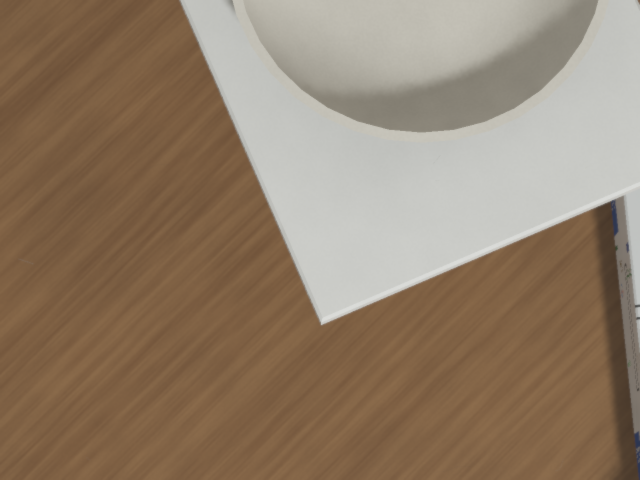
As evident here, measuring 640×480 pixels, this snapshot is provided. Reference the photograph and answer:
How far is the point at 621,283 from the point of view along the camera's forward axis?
0.975m

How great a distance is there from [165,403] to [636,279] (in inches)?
7.54

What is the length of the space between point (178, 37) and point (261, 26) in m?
0.273

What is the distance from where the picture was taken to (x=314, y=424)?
3.191ft

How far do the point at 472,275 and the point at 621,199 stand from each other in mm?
69

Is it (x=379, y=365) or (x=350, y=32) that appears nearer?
(x=350, y=32)

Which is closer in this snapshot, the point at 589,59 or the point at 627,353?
the point at 589,59

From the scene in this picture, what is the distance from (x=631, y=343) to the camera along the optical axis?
960mm

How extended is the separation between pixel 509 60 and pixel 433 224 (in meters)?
0.054

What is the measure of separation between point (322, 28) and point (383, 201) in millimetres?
55

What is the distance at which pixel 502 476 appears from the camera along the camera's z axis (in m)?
0.970

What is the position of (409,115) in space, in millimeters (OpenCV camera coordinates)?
(27, -37, 729)

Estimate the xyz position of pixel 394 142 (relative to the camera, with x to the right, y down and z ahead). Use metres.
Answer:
(0.022, -0.029, 0.742)

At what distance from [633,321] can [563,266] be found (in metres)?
0.046

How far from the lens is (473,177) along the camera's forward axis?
0.740 metres

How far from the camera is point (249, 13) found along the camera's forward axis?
0.725 meters

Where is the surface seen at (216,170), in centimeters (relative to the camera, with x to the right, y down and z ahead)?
(-4.2, -2.8, 98.9)

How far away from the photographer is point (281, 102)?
744 mm

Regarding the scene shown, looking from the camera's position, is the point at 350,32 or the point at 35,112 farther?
the point at 35,112

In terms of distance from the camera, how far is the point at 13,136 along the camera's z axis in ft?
3.251

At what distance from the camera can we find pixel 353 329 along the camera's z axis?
3.211ft
